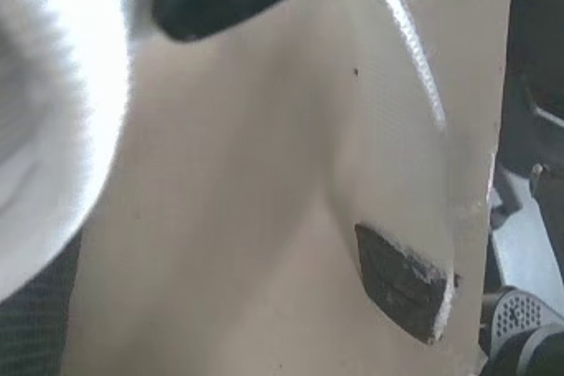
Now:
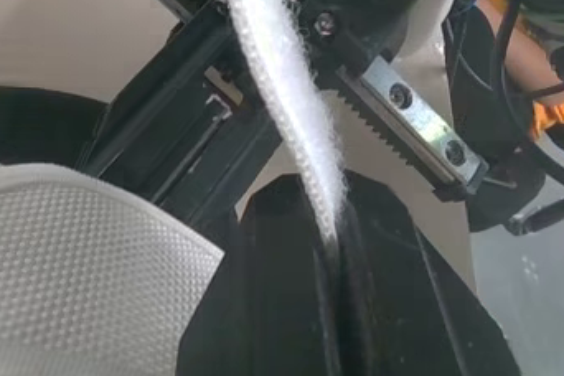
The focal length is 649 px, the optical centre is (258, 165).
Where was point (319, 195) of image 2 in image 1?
moved
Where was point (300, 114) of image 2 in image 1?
moved
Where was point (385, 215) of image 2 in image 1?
on the gripper
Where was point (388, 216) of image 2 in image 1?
on the gripper
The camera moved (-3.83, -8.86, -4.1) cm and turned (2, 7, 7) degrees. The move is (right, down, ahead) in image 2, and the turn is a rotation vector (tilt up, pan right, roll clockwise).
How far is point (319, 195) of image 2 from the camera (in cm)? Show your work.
Match in image 1: it moved, so can't triangulate
Depth by eye ≈ 7.5 cm
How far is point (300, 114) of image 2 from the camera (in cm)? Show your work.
Match in image 1: it moved, so can't triangulate
Depth by eye ≈ 7.2 cm
